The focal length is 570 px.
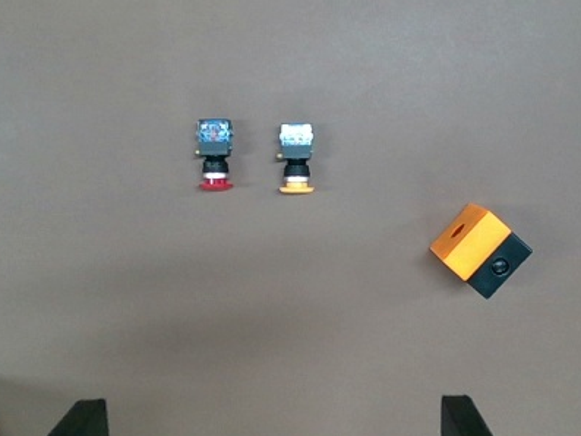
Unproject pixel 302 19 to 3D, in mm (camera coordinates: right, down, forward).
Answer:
(13, -223, 628)

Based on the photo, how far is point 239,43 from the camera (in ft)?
2.083

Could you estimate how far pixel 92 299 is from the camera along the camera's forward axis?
68.8 centimetres

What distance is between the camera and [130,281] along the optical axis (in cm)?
68.3

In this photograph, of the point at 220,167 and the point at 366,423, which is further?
the point at 366,423

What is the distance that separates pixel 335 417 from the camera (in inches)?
27.53

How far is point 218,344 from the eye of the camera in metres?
0.691

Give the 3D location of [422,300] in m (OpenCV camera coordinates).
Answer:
(0.157, 0.098, 0.673)

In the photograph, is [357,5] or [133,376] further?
[133,376]

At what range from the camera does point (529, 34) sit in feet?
2.035

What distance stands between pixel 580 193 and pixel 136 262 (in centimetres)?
52.7

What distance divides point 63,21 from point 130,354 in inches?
15.64

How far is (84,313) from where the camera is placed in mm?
691

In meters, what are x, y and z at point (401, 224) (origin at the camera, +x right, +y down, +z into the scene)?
(0.130, 0.008, 0.659)

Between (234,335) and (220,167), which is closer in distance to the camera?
(220,167)

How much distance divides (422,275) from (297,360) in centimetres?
18.1

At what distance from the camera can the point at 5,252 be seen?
26.92 inches

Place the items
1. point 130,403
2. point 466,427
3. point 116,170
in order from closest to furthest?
1. point 466,427
2. point 116,170
3. point 130,403

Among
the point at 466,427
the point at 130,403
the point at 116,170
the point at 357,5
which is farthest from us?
the point at 130,403

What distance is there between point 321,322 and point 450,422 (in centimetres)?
53.7

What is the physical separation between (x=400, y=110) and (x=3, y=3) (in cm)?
46.4

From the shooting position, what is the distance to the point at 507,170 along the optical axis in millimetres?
645

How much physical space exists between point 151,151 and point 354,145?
0.235m
